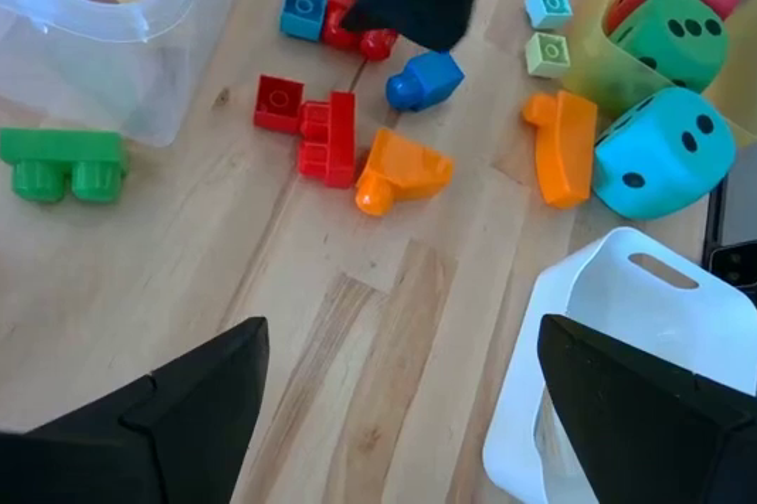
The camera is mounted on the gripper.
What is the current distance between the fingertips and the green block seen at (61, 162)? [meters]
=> 0.263m
